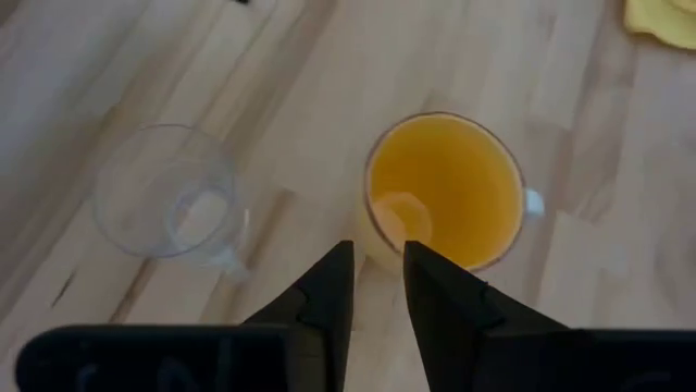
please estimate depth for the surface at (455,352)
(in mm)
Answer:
Roughly 69 millimetres
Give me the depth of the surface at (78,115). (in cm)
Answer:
Roughly 27 centimetres
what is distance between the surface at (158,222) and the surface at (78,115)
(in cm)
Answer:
Roughly 11 centimetres
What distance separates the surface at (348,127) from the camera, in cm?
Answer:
Roughly 30 centimetres
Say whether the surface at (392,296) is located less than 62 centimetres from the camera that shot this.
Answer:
Yes
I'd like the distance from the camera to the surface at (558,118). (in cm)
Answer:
Roughly 33 centimetres
